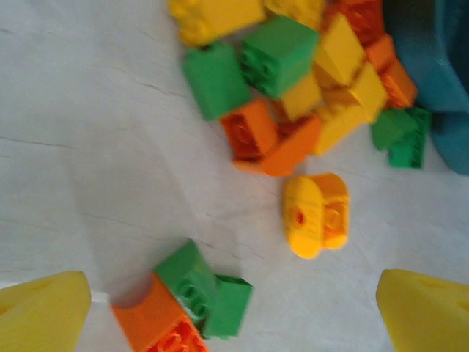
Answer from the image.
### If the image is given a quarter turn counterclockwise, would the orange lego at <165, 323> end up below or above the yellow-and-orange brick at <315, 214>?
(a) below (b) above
a

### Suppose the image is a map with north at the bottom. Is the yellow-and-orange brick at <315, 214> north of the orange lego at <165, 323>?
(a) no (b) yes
a

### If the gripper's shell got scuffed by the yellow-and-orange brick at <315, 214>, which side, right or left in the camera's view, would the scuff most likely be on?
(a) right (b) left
a

